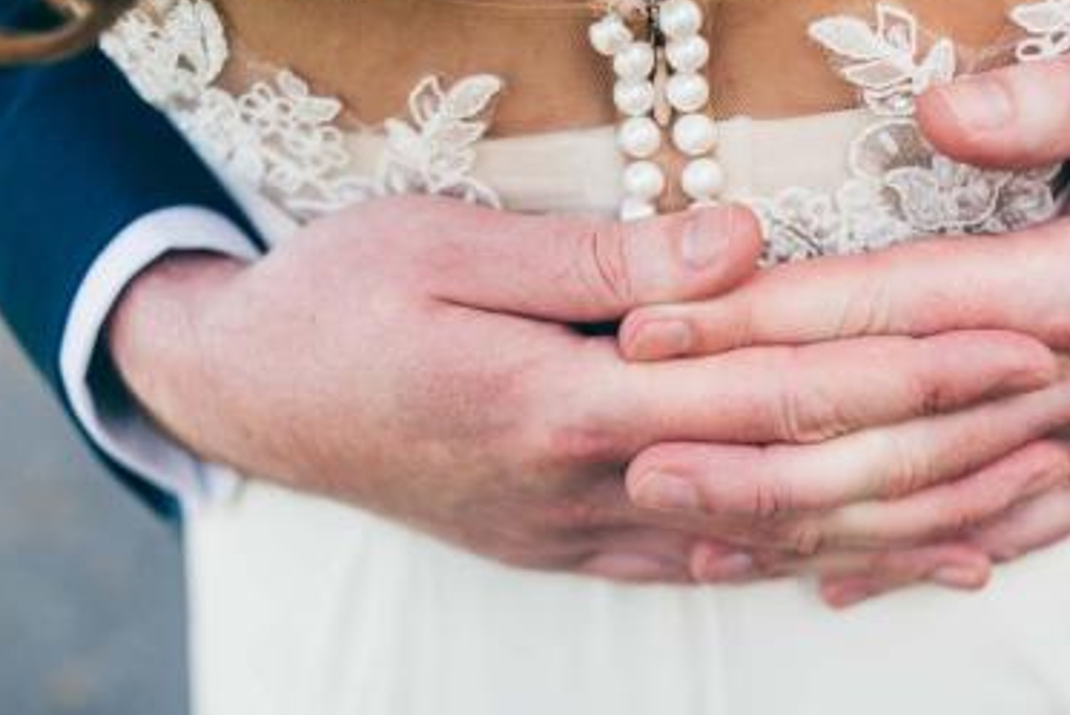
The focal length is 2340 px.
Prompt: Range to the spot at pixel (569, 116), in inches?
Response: Its depth is about 16.5 in.

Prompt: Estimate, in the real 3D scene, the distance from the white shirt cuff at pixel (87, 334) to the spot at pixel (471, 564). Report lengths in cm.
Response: 9.3 cm or so.

